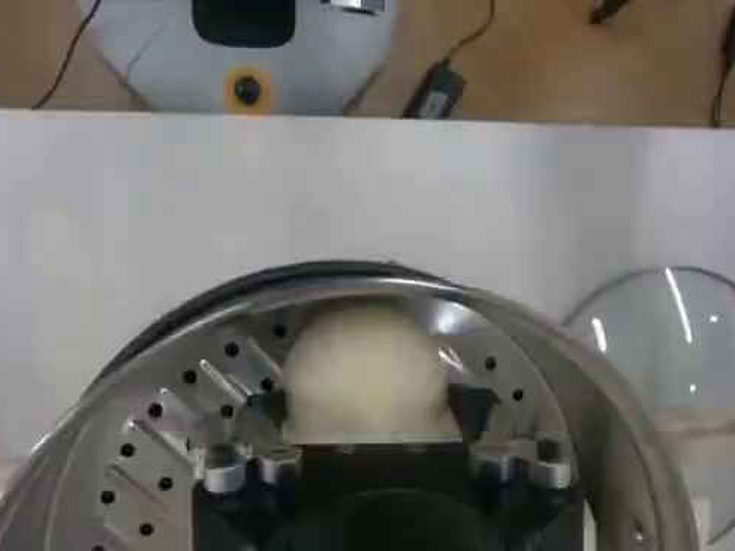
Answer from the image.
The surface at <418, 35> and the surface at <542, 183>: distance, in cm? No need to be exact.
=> It comes to 94 centimetres.
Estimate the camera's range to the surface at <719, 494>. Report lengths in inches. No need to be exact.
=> Estimated at 19 inches.
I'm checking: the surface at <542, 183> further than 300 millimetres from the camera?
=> yes
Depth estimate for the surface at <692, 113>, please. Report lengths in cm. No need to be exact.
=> About 144 centimetres from the camera.
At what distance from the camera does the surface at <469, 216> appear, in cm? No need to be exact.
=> Close to 42 centimetres.
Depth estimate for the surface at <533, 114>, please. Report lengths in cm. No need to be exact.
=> The depth is 132 centimetres.
